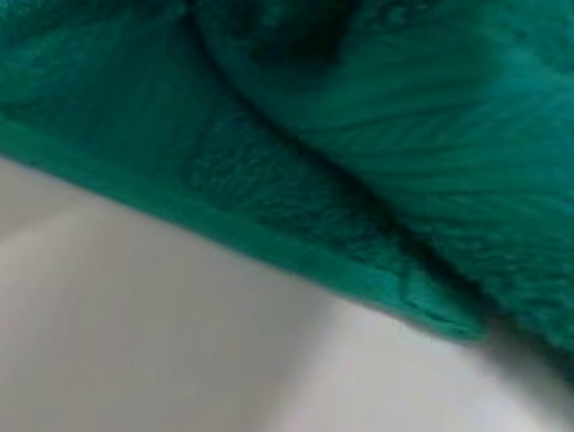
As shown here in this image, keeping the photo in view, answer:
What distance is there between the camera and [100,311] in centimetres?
14.4

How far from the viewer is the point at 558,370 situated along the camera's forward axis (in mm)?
177

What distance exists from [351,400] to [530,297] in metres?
0.038

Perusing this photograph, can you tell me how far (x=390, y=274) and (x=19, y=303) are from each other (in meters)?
0.074

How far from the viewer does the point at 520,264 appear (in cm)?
15.8

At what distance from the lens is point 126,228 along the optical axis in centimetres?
15.5

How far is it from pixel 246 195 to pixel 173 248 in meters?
0.020

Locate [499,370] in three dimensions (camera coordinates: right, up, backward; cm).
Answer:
(4.1, -3.0, -17.1)

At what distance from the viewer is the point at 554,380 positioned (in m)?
0.175

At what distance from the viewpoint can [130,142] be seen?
163 millimetres

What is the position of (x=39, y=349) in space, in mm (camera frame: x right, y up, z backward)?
(-43, -23, -137)

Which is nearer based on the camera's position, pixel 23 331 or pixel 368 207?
pixel 23 331

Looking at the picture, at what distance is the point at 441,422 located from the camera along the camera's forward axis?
160 millimetres

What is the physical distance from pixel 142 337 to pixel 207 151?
44 millimetres

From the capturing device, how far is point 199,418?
142 millimetres

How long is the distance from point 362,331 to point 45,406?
6.3cm

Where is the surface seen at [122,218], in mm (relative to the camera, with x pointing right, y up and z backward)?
(-32, 0, -155)

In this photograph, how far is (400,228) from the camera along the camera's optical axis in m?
0.174

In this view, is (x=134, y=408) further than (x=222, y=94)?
No

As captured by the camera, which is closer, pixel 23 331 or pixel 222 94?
pixel 23 331

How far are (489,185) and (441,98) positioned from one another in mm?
19
